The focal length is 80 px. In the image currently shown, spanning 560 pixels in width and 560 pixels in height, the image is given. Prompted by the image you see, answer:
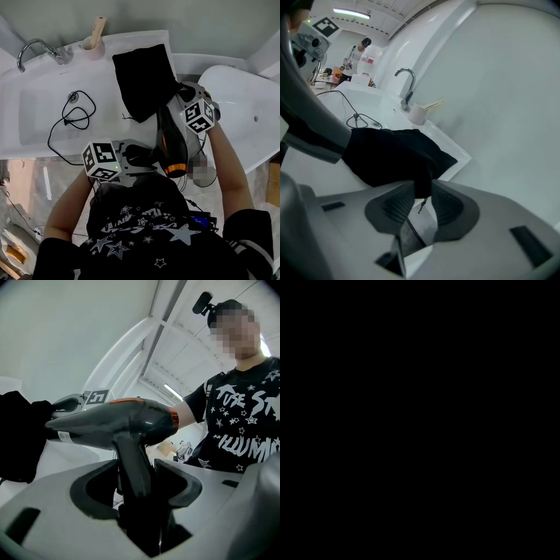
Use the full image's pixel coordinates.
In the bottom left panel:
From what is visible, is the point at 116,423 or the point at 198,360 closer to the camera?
the point at 116,423

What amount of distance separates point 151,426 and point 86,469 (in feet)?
0.283

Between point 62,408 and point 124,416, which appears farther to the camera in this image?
point 62,408

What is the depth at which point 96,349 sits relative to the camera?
635 millimetres

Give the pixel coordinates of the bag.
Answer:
(1, 435)

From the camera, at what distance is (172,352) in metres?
1.762

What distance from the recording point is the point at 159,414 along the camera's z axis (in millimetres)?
105

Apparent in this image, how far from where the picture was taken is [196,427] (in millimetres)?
3942

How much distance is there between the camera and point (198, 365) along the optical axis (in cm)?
161.2

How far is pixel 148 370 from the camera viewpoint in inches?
121.91

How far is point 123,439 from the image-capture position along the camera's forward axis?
99 mm

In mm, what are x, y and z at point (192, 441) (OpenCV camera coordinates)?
(2599, 1073, 3694)

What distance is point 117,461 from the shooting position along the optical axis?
0.308 ft

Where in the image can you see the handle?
[134,477]

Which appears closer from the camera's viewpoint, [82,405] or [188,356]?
[82,405]

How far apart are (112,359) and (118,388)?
1.148 metres

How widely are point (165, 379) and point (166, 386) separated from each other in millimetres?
347

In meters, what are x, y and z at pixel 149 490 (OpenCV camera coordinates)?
(0.012, 0.077, 0.074)

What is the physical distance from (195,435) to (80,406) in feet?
15.775
